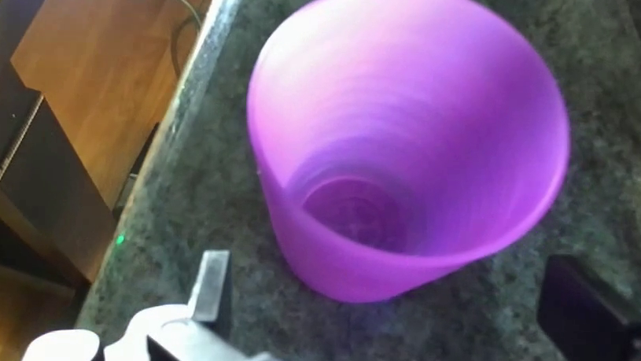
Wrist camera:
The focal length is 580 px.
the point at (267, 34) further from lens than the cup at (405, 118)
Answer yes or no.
Yes.
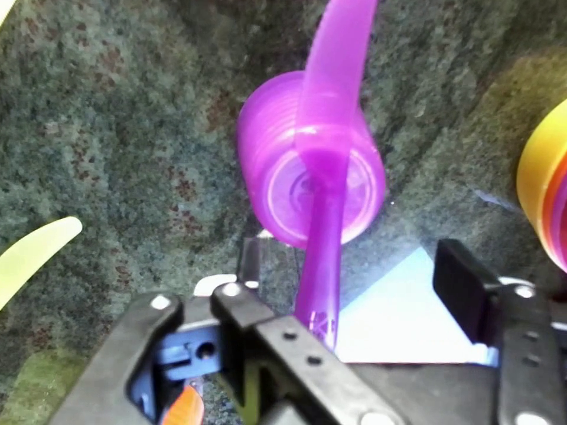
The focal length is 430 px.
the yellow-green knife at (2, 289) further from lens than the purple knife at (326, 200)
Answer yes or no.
Yes.
